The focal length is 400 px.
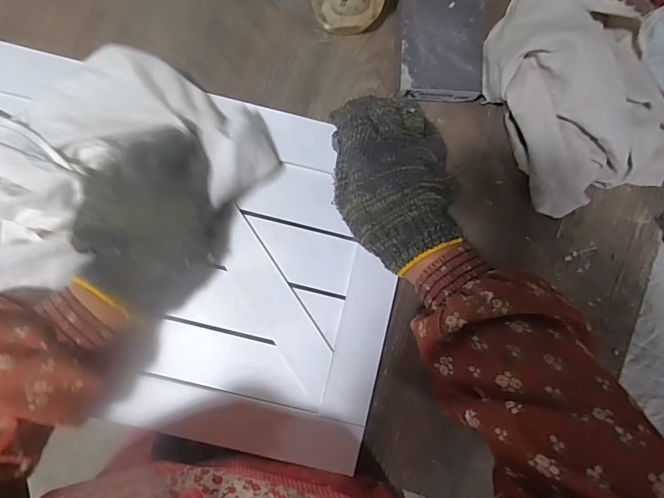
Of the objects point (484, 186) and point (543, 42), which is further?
point (484, 186)

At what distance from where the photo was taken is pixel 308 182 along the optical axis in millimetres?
337

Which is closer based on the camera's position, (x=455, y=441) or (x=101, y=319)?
(x=101, y=319)

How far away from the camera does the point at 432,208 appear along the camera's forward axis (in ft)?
0.987

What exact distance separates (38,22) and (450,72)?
35.1cm

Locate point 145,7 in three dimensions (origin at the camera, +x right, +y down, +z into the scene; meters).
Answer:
(-0.163, -0.209, 0.337)

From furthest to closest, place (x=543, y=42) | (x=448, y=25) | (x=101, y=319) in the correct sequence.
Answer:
1. (x=448, y=25)
2. (x=543, y=42)
3. (x=101, y=319)

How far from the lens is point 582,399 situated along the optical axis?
0.771 feet

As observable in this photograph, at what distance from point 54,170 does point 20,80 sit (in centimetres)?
8.9

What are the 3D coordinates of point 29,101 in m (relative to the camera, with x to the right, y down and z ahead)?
(-0.233, -0.113, 0.296)

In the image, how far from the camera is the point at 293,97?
1.137 ft

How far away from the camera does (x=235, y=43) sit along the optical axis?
345 millimetres

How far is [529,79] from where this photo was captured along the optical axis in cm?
32.6

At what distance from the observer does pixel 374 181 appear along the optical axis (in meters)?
0.283

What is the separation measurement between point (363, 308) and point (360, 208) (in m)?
0.088

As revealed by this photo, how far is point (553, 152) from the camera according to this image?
1.052 feet

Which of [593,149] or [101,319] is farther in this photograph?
[593,149]

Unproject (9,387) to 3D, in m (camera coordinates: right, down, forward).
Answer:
(-0.181, 0.077, 0.215)

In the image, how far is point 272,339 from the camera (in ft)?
1.064

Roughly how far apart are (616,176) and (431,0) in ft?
0.692

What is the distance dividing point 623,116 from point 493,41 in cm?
11.5

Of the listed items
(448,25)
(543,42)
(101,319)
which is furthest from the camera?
(448,25)

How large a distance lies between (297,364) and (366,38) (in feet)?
0.948
